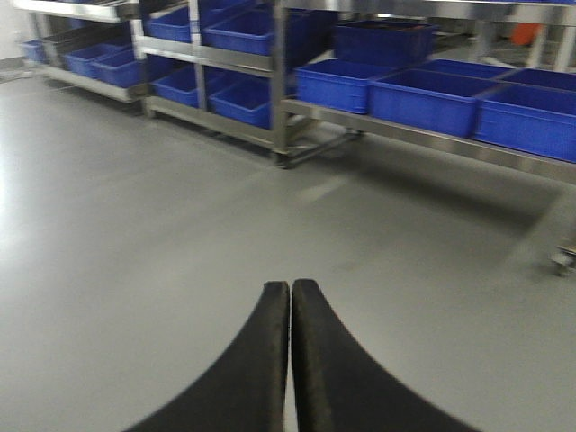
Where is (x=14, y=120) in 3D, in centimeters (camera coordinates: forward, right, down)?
(329.9, -200.7, -60.1)

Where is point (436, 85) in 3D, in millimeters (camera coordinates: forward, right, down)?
(2096, 689, -547)

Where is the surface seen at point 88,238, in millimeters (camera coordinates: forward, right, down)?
(1849, -822, 153)

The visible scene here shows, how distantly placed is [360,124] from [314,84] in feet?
1.181

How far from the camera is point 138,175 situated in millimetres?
2411

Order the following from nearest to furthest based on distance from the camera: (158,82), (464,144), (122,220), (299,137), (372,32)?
(464,144)
(122,220)
(372,32)
(299,137)
(158,82)

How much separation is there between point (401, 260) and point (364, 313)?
0.347 m

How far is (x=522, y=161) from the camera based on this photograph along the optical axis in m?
1.590

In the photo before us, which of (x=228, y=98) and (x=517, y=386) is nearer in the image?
(x=517, y=386)

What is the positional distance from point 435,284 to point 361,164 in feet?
3.568

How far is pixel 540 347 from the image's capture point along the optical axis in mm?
1287

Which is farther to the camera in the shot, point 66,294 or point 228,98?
point 228,98

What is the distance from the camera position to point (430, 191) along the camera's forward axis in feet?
7.225

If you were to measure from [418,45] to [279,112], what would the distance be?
77.8 centimetres

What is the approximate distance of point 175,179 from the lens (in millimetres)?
2360

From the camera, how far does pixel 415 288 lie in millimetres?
1531

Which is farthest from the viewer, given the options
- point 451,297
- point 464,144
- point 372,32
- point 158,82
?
point 158,82

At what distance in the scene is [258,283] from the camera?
61.84 inches

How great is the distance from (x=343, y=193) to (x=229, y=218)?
586 mm

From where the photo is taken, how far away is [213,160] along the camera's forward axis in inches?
102.03

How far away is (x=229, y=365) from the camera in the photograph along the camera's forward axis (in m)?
0.078

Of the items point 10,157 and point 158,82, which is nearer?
point 10,157

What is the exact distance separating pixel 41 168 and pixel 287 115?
1404 mm
